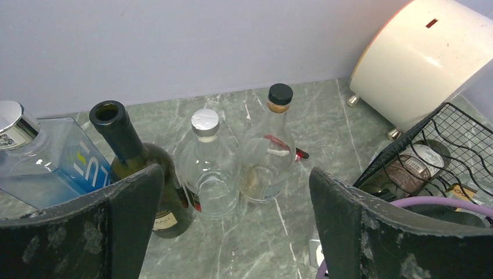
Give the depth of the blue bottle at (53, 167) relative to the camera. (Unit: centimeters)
Approximately 20.7 cm.
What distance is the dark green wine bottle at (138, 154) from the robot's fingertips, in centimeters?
Approximately 15.5 cm.
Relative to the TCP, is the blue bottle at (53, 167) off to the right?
Nope.
